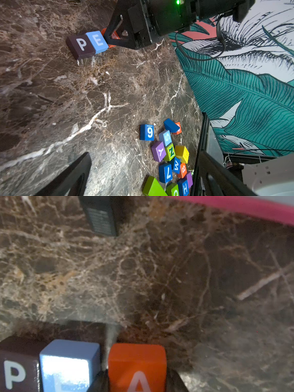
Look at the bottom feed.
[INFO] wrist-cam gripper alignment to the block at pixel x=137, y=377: 0.001 metres to the right; 0.012 metres up
